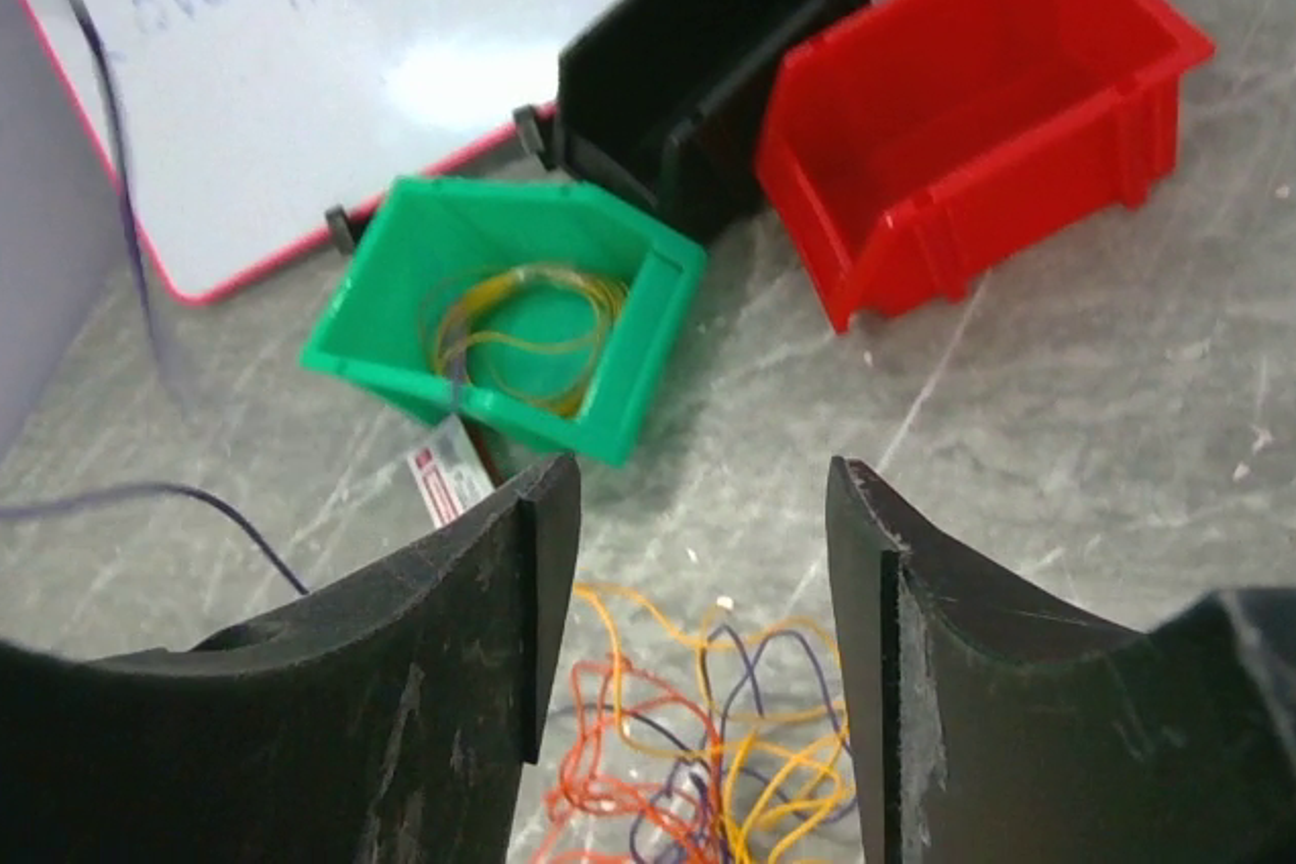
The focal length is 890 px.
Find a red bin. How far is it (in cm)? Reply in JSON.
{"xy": [975, 109], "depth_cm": 46.1}
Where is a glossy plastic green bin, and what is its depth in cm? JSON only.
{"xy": [457, 231], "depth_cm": 50.6}
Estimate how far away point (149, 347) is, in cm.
66.1
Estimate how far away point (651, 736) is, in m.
0.38
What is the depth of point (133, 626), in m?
0.53
